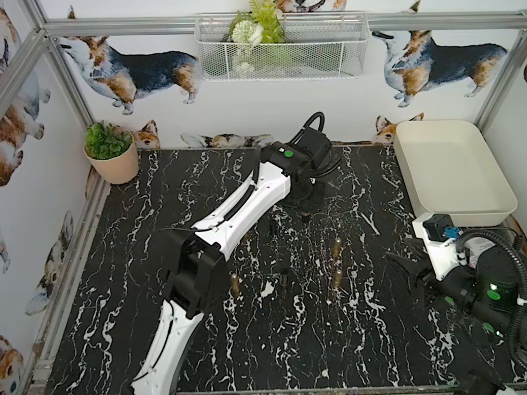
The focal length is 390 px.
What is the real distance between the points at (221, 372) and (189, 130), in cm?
71.2
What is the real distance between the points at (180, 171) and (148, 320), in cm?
45.7
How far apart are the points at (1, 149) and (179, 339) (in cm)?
55.0
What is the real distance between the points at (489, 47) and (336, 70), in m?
0.450
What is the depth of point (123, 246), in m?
1.018
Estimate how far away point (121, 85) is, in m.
1.090
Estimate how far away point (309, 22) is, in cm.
92.0
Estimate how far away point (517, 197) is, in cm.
101.5
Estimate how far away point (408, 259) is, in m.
0.590
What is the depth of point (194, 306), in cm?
58.0
